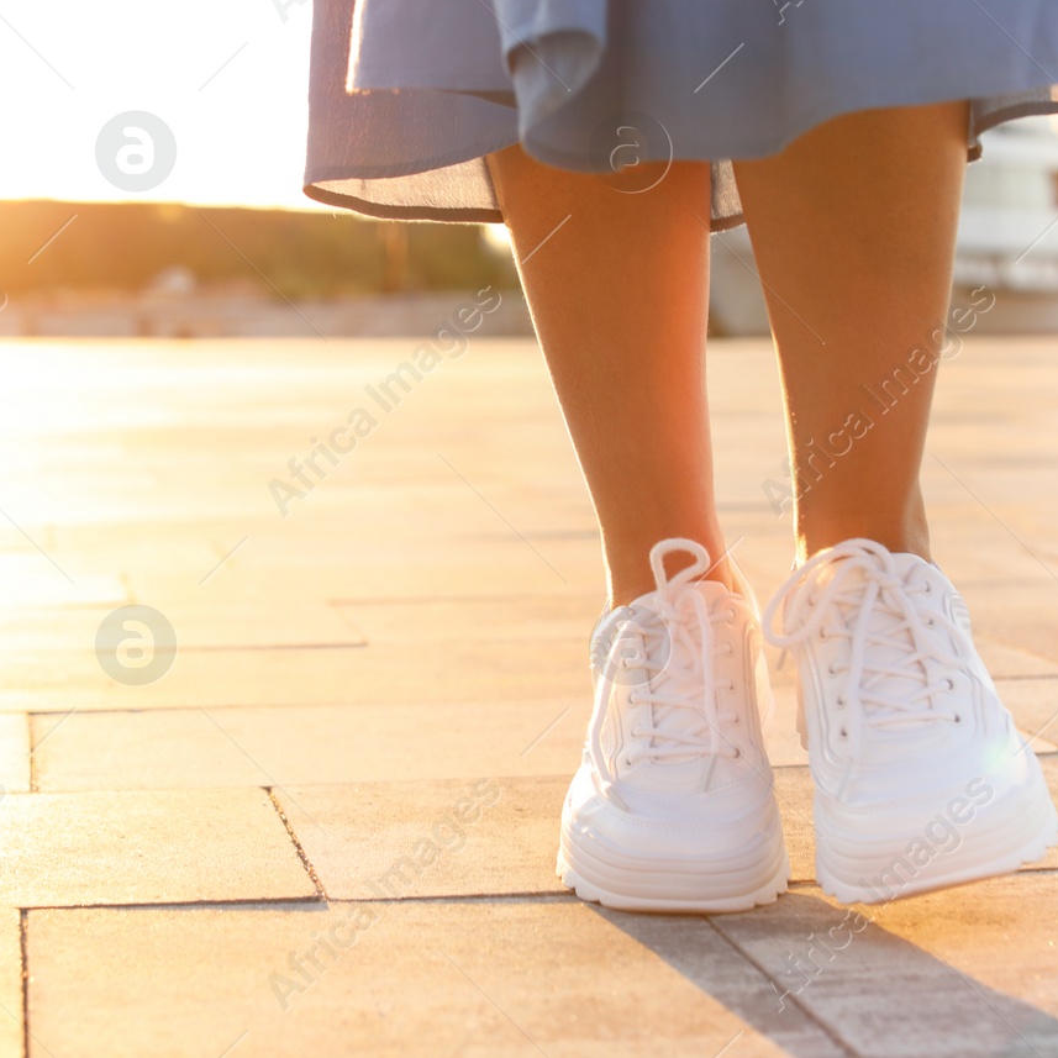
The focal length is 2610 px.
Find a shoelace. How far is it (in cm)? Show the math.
Location: (675, 638)
Edge pixels: (663, 764), (689, 541)
Span in pixels = sqrt((689 - 663)**2 + (764 - 541)**2) = 225 px
Real span ~ 10.5 cm
Distance from the camera = focal length * real span / span in pixels = 2610 * 10.5 / 225 = 121.8 cm
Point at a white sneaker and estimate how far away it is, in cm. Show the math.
Location: (675, 754)
Edge pixels: (670, 909), (683, 541)
Span in pixels = sqrt((683 - 670)**2 + (909 - 541)**2) = 368 px
Real span ~ 17.0 cm
Distance from the camera = focal length * real span / span in pixels = 2610 * 17.0 / 368 = 120.6 cm
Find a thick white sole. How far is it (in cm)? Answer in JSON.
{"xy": [962, 866], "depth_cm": 114.2}
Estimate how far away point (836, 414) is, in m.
1.209
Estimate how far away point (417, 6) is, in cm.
117.3
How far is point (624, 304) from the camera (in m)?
1.233
